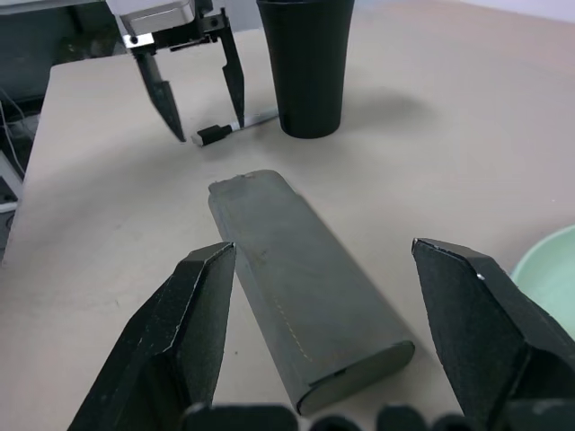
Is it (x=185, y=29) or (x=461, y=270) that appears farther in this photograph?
(x=185, y=29)

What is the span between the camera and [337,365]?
0.13 meters

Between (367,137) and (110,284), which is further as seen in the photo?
(367,137)

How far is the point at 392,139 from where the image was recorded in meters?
0.31

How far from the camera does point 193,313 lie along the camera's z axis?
0.07 m

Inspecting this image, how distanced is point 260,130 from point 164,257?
0.17 m

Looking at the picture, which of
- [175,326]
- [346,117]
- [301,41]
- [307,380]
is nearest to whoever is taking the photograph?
[175,326]

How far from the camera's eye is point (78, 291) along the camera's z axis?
0.699 ft

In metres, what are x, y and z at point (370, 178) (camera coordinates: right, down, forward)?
(0.066, -0.029, 0.269)

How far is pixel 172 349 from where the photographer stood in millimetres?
60

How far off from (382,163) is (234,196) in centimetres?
12.8

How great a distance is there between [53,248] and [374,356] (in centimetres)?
22.6

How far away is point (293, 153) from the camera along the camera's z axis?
12.14 inches

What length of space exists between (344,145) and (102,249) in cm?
20.7

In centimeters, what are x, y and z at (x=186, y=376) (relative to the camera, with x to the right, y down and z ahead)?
(-1.8, 2.9, 6.4)

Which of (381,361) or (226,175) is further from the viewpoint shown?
(226,175)

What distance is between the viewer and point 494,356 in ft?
0.21

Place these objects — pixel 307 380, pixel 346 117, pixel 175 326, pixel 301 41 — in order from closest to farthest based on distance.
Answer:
pixel 175 326
pixel 307 380
pixel 301 41
pixel 346 117

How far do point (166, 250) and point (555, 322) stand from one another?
0.21 meters

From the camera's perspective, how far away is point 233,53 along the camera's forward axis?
0.29m

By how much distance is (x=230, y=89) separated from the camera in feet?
1.01

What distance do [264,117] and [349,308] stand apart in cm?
25.3

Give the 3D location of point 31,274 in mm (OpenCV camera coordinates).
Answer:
(-163, 38, 227)
